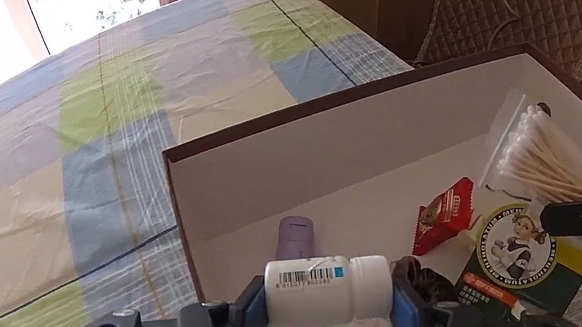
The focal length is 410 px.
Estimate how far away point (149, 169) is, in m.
0.399
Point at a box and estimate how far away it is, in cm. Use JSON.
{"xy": [286, 117], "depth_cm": 28.5}
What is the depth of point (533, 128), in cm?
21.9
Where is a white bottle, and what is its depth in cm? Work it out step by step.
Pixel: (327, 290)
Endpoints: (326, 257), (331, 326)
Apparent size = √((331 − 326)² + (326 − 257)²) = 69 px
Physical size ≈ 2.5 cm
Distance = focal length × physical size ÷ apparent size = 410 × 2.5 ÷ 69 = 14.9 cm
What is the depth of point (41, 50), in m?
1.334
